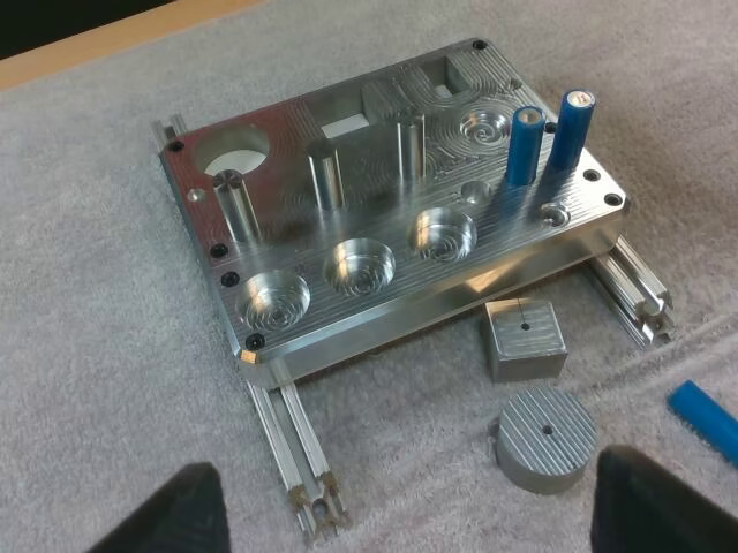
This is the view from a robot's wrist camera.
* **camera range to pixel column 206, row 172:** 45.4 cm
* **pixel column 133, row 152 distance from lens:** 53.7 cm
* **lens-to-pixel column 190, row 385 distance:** 42.2 cm
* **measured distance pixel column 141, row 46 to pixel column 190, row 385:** 33.9 cm
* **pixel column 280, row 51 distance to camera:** 59.7 cm
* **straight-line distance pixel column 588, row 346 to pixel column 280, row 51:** 36.0 cm
